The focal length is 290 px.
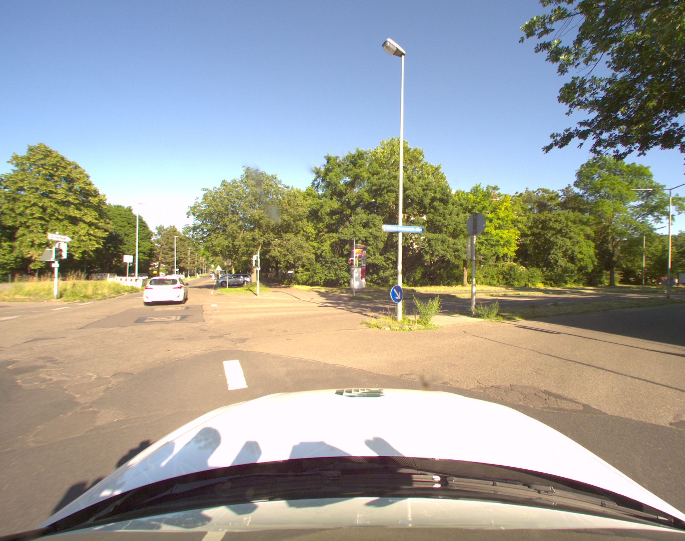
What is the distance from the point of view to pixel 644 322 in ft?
35.2

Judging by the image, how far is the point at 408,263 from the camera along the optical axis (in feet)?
131

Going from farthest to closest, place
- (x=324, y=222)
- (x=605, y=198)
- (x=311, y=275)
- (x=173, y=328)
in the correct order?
(x=605, y=198)
(x=324, y=222)
(x=311, y=275)
(x=173, y=328)

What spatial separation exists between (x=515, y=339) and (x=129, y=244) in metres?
66.5

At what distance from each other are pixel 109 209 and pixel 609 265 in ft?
302

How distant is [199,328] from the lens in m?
8.54

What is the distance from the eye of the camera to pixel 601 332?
864cm

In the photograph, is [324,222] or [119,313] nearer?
[119,313]

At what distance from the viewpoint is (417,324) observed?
9101 mm

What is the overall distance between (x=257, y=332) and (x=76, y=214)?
49214 mm

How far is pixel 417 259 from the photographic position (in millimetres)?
33555

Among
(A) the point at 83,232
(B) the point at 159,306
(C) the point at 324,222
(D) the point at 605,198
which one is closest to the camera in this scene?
(B) the point at 159,306

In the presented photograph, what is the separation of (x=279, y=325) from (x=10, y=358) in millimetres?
5325

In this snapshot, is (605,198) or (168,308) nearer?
(168,308)

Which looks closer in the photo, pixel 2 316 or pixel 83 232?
pixel 2 316

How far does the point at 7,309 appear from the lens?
1283 centimetres

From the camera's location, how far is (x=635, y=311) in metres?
14.4

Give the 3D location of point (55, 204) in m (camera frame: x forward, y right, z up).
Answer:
(41.31, -38.08, 8.70)

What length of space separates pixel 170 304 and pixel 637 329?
19779 millimetres

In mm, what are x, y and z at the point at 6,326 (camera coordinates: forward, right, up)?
(8419, -9107, -1519)

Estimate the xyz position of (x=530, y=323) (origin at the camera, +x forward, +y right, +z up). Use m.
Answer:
(9.96, 6.59, -1.83)

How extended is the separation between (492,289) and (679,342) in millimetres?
28025

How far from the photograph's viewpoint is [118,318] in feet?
32.5
